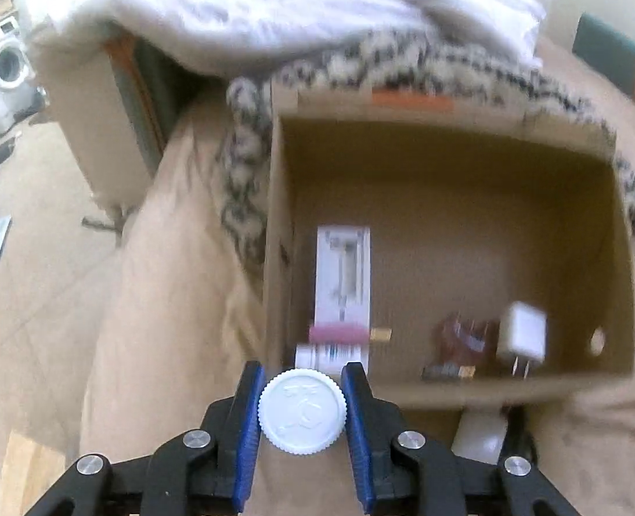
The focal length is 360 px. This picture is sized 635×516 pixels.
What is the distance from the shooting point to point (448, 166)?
1.053ft

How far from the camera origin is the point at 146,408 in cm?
27.6

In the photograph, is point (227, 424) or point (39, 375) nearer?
point (227, 424)

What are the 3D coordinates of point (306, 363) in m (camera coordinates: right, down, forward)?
(-0.008, 0.082, 0.269)

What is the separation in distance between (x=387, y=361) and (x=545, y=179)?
0.253 meters

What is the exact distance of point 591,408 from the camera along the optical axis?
24.1cm

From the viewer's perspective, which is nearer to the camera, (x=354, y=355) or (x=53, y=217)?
(x=354, y=355)

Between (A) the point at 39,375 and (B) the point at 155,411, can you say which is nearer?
(B) the point at 155,411

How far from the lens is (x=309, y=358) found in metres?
0.272

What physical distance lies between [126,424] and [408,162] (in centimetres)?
35.9

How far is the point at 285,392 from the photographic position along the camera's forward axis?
96mm

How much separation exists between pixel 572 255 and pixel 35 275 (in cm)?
155.8

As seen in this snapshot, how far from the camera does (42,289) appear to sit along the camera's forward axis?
102.5cm

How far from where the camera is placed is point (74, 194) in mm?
1251

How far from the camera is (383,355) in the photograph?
0.315 meters

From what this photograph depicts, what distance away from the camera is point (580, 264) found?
0.979 feet

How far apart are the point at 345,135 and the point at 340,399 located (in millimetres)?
242

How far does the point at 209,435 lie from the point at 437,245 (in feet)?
1.003

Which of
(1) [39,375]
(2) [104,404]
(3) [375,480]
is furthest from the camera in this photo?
(1) [39,375]

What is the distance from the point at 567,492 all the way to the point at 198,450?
1.153 ft

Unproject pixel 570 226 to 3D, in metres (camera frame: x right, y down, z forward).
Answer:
(0.281, -0.040, 0.319)

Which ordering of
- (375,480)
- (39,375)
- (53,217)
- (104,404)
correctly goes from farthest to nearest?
1. (53,217)
2. (39,375)
3. (104,404)
4. (375,480)

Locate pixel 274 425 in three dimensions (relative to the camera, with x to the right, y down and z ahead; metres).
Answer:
(-0.012, 0.047, 0.091)
